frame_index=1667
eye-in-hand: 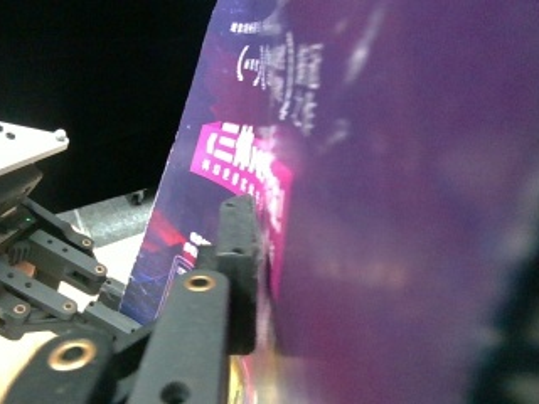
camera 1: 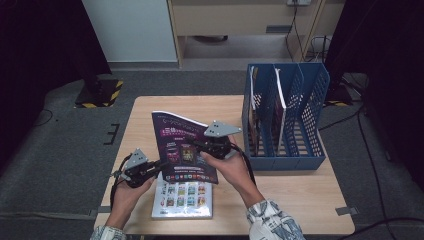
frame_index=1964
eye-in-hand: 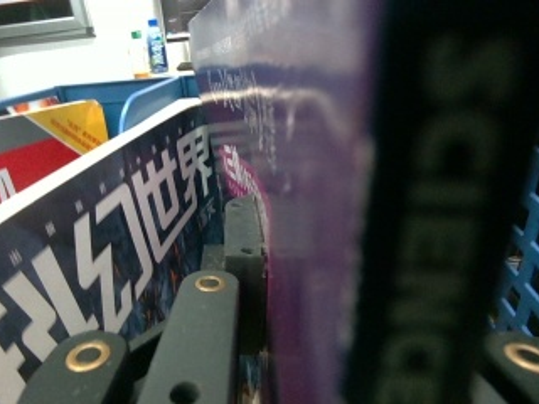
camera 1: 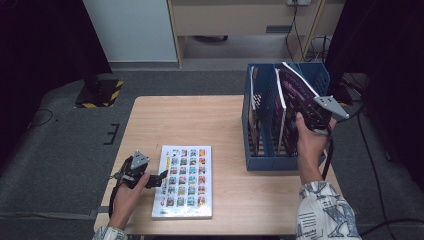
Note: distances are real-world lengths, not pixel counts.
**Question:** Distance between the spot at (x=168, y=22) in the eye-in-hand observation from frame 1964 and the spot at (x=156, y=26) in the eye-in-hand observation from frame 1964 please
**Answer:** approx. 12.9 cm

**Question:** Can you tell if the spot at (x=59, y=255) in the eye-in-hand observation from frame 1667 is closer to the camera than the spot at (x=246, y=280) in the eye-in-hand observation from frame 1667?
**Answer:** no

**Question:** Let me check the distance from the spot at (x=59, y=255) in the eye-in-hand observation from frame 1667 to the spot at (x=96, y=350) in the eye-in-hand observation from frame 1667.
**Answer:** approx. 17.0 cm

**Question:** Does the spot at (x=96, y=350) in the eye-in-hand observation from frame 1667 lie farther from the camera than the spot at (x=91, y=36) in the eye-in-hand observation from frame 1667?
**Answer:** no

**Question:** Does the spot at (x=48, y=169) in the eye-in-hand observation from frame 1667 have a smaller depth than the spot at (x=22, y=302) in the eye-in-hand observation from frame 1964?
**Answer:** no

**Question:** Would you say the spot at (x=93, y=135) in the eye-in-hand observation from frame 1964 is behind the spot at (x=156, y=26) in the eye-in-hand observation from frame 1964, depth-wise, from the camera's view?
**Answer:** no

